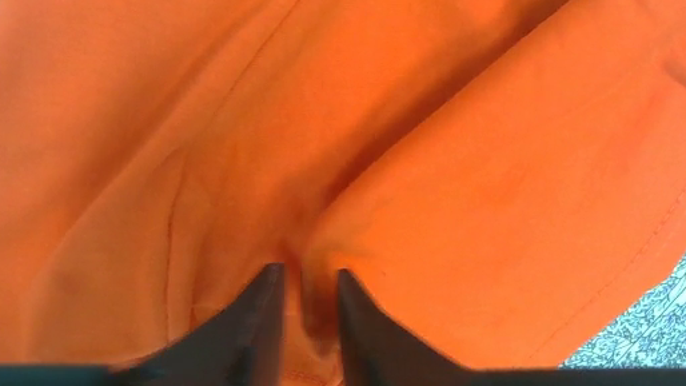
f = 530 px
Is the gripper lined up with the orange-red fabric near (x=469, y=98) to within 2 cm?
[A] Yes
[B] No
[B]

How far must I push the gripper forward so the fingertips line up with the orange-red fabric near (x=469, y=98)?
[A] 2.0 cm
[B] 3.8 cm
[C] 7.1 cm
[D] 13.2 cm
[B]

